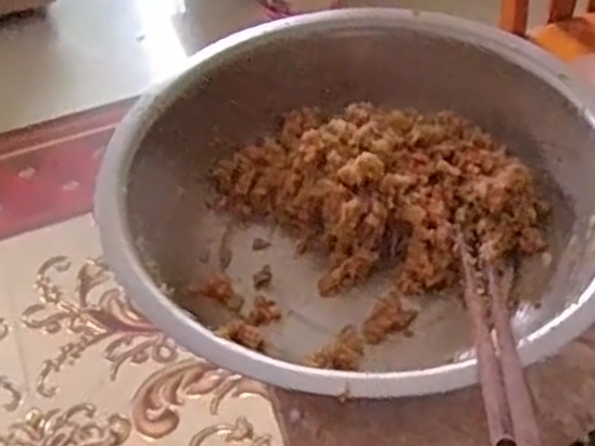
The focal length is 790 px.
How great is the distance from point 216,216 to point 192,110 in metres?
0.067

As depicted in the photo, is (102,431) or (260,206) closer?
(260,206)

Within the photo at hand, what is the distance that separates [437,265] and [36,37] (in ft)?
6.073

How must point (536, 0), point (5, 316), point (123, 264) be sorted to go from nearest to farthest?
1. point (123, 264)
2. point (536, 0)
3. point (5, 316)

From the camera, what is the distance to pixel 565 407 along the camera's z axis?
0.398m

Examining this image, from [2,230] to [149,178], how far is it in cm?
120.6

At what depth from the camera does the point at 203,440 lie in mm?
1215

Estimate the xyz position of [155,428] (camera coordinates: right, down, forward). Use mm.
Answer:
(-221, 320, 1241)

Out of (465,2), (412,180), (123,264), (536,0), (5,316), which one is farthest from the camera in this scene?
(465,2)

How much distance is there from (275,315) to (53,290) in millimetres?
1088

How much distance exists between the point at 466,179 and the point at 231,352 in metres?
0.194

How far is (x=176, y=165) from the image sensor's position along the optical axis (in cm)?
48.7

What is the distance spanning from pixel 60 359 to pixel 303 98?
38.60 inches

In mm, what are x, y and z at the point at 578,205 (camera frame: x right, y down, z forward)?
(160, -10, 445)

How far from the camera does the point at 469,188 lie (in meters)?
0.464

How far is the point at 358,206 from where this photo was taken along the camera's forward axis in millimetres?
448

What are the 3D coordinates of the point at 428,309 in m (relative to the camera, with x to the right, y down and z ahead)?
(0.074, 0.049, 0.446)

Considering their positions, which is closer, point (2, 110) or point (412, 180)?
point (412, 180)

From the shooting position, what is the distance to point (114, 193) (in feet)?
1.375

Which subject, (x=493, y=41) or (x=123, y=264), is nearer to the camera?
(x=123, y=264)

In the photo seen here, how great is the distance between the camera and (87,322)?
1391 millimetres

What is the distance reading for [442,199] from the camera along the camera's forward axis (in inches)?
18.20

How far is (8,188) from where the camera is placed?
5.370 ft
